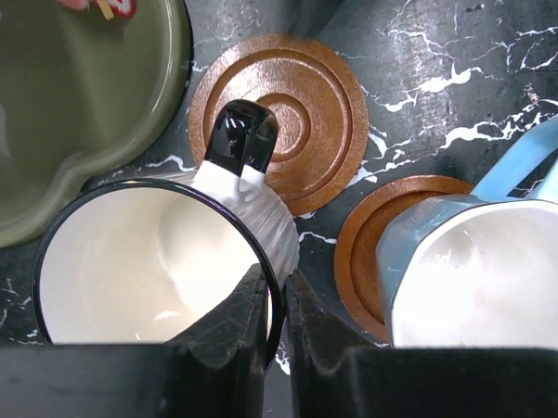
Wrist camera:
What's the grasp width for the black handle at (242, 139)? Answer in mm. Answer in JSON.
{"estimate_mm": 23}
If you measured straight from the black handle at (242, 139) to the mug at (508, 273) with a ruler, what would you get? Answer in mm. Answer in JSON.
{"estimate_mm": 151}
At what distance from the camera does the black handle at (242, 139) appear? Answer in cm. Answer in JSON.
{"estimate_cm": 13.0}
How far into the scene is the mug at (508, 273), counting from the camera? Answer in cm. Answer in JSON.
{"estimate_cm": 19.8}
